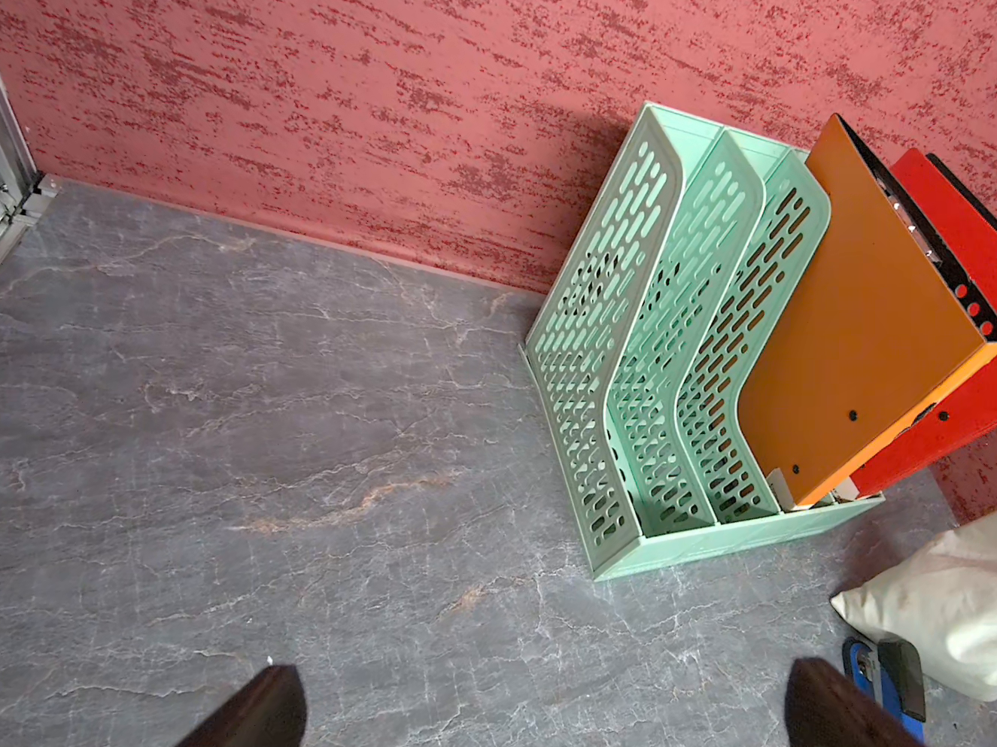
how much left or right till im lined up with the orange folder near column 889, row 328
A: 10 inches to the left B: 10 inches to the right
B

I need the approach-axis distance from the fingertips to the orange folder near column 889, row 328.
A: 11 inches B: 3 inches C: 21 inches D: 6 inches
A

